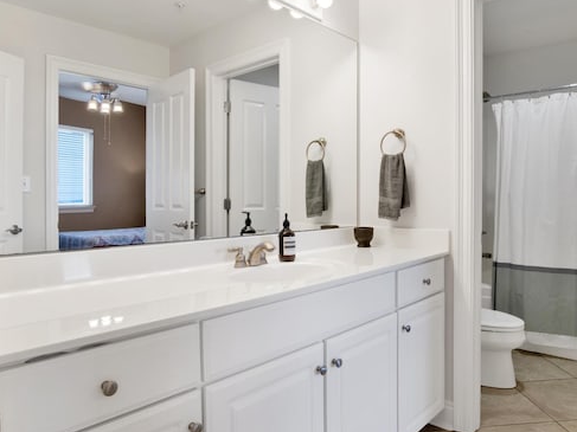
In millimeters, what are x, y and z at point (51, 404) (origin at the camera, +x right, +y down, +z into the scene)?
(-428, 341, 826)

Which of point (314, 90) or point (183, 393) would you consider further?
point (314, 90)

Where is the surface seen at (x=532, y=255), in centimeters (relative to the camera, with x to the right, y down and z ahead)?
(174, 28, 295)

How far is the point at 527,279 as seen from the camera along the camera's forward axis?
9.82ft

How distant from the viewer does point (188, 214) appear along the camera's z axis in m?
1.67

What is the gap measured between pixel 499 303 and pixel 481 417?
1256 millimetres

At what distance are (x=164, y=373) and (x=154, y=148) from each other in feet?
2.85

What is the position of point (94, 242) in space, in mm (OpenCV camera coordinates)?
(-610, 81, 1412)

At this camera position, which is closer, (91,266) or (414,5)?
(91,266)

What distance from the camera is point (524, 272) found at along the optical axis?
300cm

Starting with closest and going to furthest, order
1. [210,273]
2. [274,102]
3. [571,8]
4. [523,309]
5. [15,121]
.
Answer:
[15,121] < [210,273] < [274,102] < [571,8] < [523,309]

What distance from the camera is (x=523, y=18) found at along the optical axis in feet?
8.99

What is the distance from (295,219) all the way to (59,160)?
1.05 meters

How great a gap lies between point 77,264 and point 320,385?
32.5 inches

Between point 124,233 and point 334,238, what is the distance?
3.58 ft

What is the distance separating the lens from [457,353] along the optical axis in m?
1.97

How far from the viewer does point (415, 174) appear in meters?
2.10

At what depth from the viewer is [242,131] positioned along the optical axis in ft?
6.25

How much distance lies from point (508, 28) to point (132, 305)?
10.1 feet

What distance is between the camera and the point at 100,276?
1397 mm

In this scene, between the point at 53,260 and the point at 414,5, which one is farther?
the point at 414,5

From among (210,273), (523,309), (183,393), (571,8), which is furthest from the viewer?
(523,309)

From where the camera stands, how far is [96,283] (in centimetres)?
136
